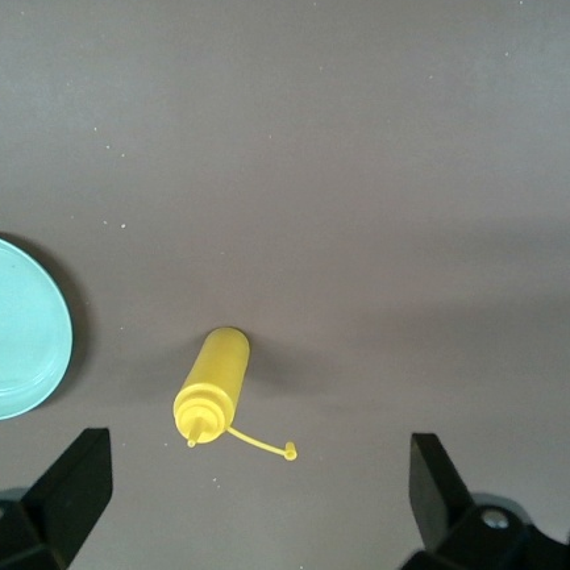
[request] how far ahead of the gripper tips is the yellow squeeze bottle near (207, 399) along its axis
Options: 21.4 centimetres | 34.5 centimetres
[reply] 21.4 centimetres
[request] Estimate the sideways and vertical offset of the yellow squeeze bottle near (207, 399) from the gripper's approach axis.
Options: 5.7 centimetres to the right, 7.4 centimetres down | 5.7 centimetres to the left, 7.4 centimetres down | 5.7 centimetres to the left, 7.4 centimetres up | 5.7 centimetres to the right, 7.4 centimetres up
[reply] 5.7 centimetres to the left, 7.4 centimetres down
